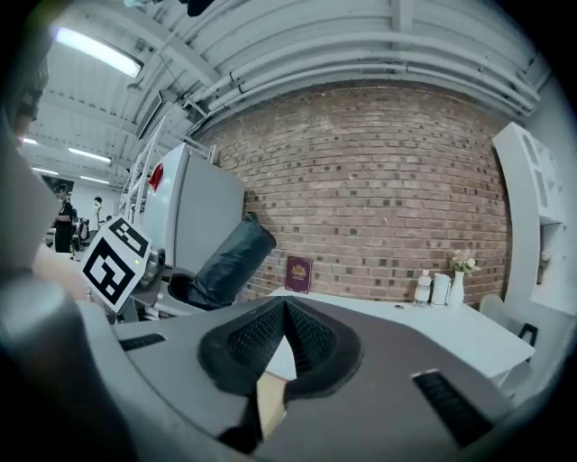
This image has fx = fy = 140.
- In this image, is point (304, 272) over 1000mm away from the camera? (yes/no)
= No
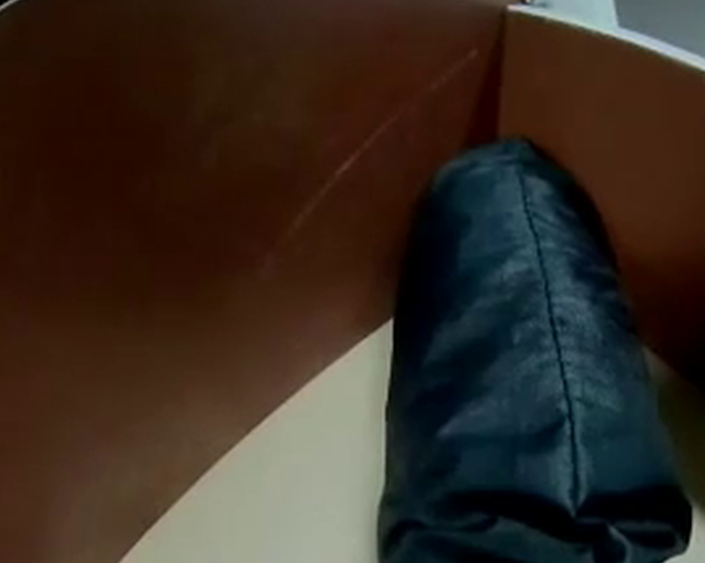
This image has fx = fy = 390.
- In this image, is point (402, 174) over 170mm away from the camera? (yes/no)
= No
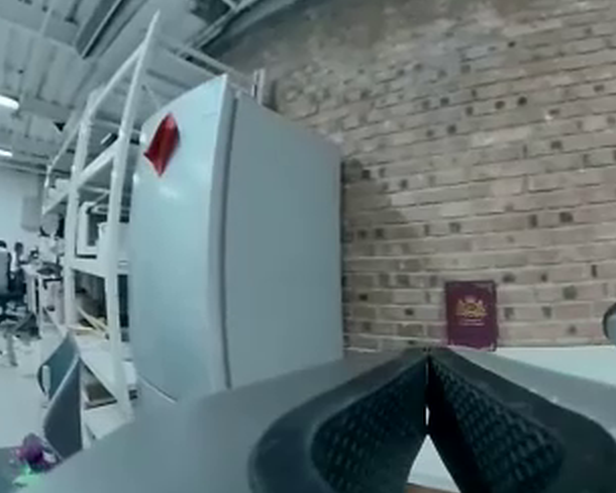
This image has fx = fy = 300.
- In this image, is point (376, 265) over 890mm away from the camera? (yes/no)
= Yes
